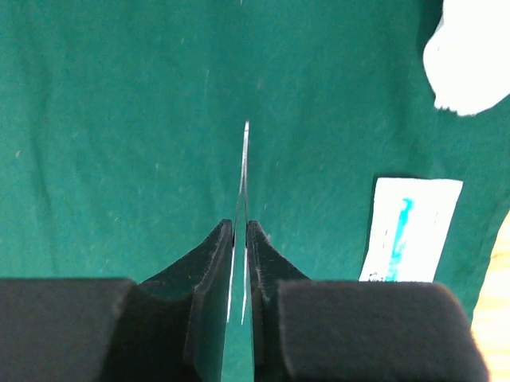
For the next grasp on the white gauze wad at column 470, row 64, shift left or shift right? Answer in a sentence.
To line up with the white gauze wad at column 470, row 64, the gripper must shift right.
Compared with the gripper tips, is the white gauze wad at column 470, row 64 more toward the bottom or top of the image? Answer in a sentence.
The white gauze wad at column 470, row 64 is nearer the top of the image than the gripper tips.
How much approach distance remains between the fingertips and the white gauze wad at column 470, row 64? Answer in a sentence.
For the fingertips to be even with the white gauze wad at column 470, row 64, the arm must advance 6.0 cm.
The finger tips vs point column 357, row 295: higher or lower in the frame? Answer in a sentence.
The finger tips are higher in the frame.
